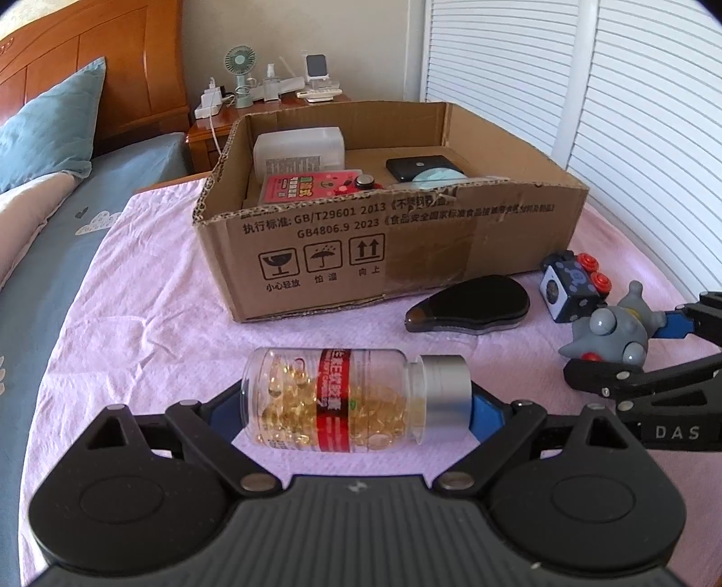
(1) Could you figure out which of the spot at pixel x=481, y=141 and the spot at pixel x=425, y=246 is farther away?
Solution: The spot at pixel x=481, y=141, it's more distant.
(2) In this image, which is closer: the spot at pixel x=187, y=60 or the spot at pixel x=517, y=213?
Solution: Looks like the spot at pixel x=517, y=213.
(3) What's the as-the-crow-flies distance from the spot at pixel x=481, y=141 to the spot at pixel x=196, y=51?
Solution: ~105.8cm
(4) Which of the spot at pixel x=115, y=352 or the spot at pixel x=196, y=51 is the shorter distance from the camera?
Solution: I'd say the spot at pixel x=115, y=352.
(5) Depth estimate for the spot at pixel x=159, y=331, please.
Solution: Close to 19.5cm.
(6) Distance of the spot at pixel x=159, y=331 relative to the spot at pixel x=517, y=213?
Solution: Roughly 24.0cm.
